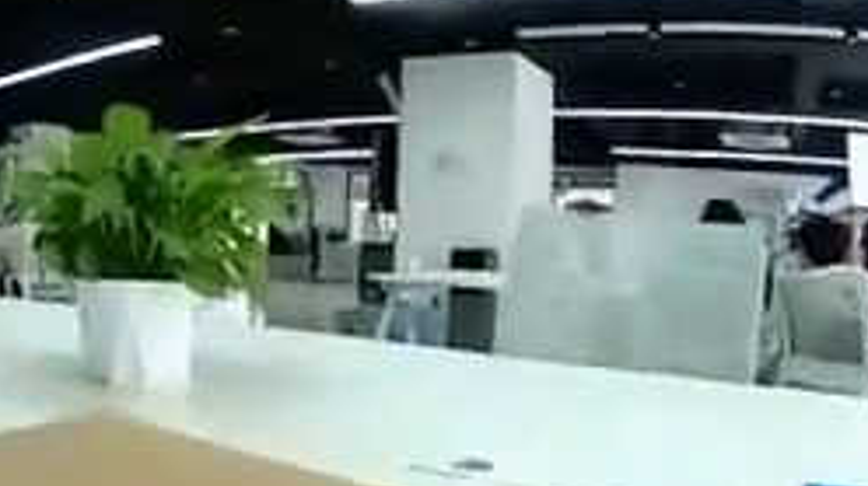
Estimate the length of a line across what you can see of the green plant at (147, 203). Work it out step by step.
Actual size ≈ 17.3 cm
Endpoints: (127, 277), (167, 136)
Size in pixels = √((167 − 127)² + (277 − 136)²) = 147 px
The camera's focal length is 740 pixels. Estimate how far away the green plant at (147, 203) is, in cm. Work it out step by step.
Depth = focal length × actual size ÷ size in pixels = 740 × 17.3 ÷ 147 = 87.1 cm
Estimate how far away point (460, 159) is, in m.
5.673
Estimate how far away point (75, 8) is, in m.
4.406
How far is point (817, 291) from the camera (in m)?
2.130
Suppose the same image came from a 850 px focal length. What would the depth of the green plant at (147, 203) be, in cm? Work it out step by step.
Depth = focal length × actual size ÷ size in pixels = 850 × 17.3 ÷ 147 = 100.0 cm
